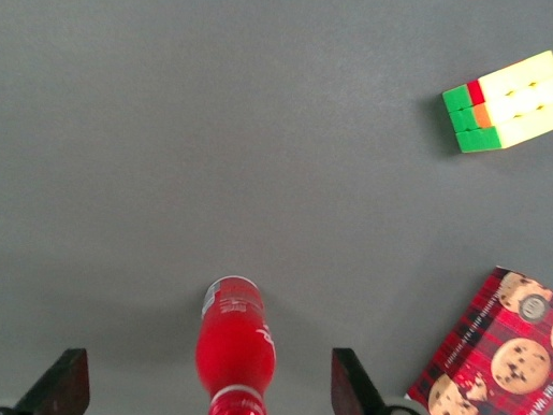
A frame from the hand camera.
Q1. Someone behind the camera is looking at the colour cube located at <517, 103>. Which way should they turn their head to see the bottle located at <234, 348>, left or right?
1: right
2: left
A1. 2

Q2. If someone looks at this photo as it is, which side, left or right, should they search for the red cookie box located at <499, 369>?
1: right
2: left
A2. 1

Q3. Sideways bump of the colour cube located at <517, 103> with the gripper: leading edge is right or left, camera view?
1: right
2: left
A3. 1

